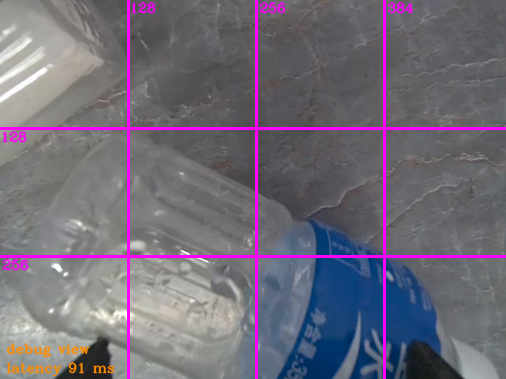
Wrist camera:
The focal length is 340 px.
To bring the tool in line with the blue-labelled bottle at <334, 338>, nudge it right.
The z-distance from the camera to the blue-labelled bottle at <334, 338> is 9.4 cm.
